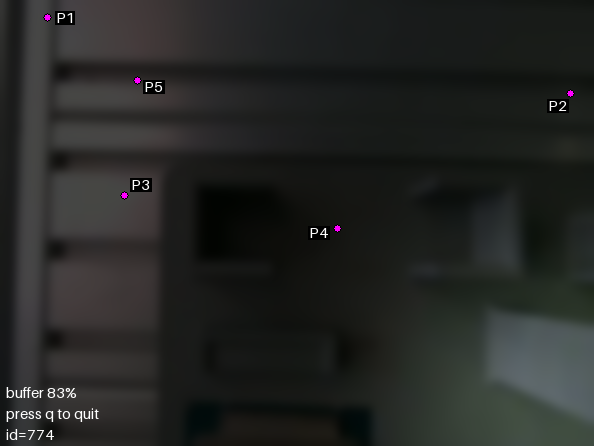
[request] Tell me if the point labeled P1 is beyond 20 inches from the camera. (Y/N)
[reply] N
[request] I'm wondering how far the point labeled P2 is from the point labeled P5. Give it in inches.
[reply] That's roughly 7.7 inches.
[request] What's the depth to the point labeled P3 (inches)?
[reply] 11.3 inches, roughly.
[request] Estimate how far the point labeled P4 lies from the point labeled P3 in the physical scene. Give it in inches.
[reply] 3.7 inches
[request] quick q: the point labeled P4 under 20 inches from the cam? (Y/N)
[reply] Y
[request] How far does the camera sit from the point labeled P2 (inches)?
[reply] Depth: 12.1 inches.
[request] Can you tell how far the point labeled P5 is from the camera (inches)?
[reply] Around 11.5 inches.
